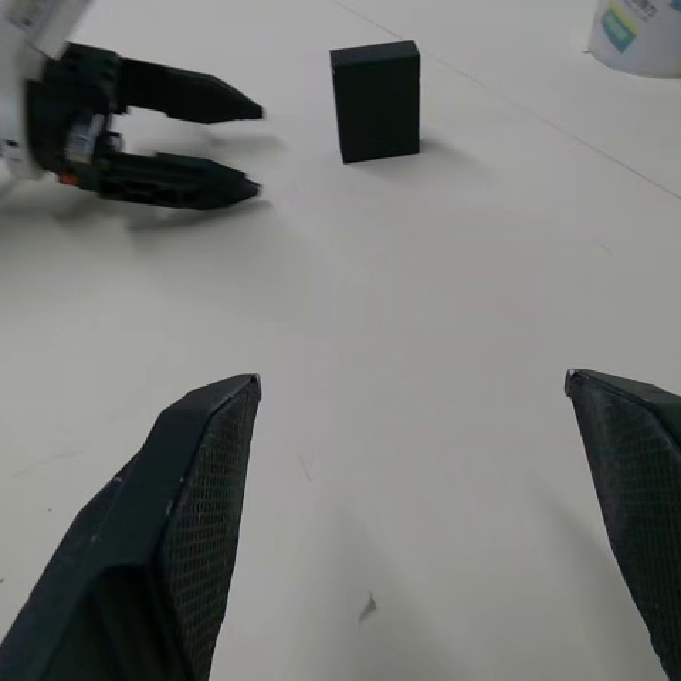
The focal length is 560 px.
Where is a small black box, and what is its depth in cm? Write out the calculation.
Location: (379, 77)
Opposite edges: (373, 46), (386, 156)
Size in pixels = √((386 - 373)² + (156 - 46)²) = 111 px
Physical size ≈ 5.3 cm
Depth = focal length · physical size / size in pixels = 560 · 5.3 / 111 = 26.7 cm
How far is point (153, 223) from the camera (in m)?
0.28
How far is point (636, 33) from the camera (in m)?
0.33
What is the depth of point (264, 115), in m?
0.34
